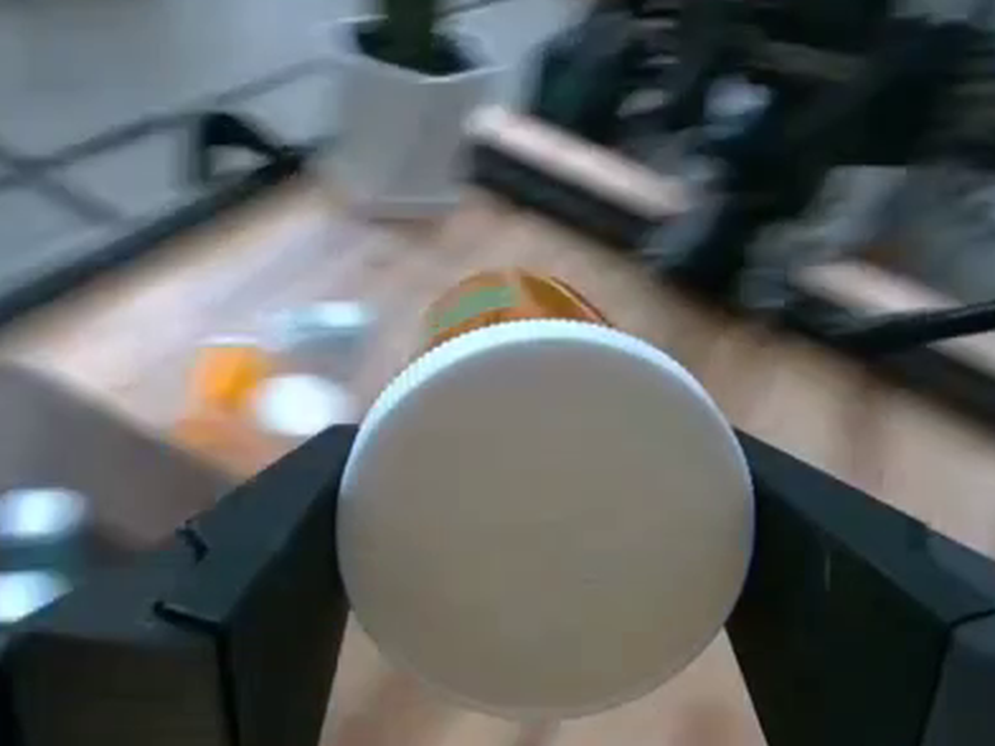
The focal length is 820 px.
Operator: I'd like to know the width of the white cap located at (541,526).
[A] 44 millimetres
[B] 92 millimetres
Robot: A
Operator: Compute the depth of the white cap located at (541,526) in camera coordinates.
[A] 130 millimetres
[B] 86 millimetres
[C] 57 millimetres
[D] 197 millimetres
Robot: B
